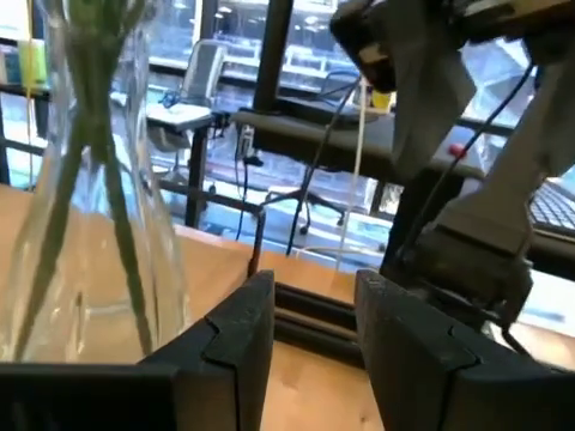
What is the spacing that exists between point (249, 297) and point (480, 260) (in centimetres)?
29.3

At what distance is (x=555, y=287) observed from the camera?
0.619 m

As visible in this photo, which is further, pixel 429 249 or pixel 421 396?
pixel 429 249

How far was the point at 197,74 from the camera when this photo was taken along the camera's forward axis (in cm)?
230.1

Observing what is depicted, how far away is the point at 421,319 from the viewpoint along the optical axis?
0.077m

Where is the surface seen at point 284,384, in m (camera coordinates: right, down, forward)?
(-0.003, 0.146, 0.331)

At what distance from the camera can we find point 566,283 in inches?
24.06

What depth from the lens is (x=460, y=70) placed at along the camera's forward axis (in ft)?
0.573

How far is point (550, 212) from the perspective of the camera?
0.660 m

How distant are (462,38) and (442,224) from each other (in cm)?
19.6

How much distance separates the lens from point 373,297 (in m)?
0.089

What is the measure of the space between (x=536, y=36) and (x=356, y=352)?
0.937 ft

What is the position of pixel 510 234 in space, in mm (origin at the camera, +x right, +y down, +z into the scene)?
(181, 15, 324)

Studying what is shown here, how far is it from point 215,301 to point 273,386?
0.576ft

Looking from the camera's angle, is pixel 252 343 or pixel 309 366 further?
pixel 309 366

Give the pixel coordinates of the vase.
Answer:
(90, 205)

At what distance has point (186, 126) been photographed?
5.285 feet

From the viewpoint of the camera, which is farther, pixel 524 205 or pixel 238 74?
pixel 238 74
